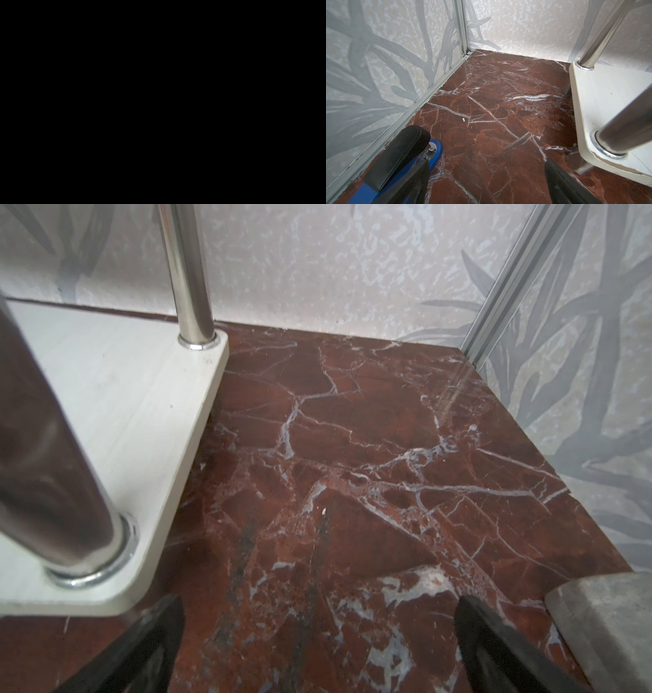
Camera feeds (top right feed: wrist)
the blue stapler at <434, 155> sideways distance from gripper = left 78 millimeters
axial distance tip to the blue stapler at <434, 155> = 57 millimeters
